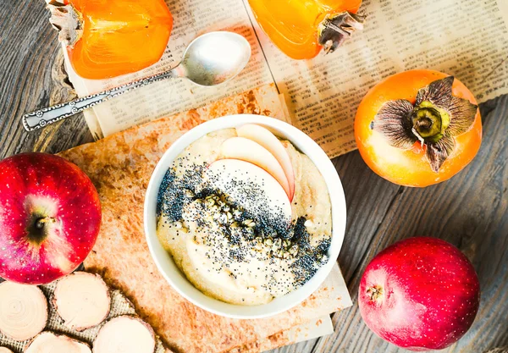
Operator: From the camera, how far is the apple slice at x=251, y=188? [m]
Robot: 0.454 metres.
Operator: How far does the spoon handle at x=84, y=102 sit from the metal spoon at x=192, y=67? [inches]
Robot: 2.8 inches.
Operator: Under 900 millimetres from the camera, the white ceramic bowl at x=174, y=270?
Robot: Yes.
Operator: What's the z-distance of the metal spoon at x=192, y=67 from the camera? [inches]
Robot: 19.4 inches.
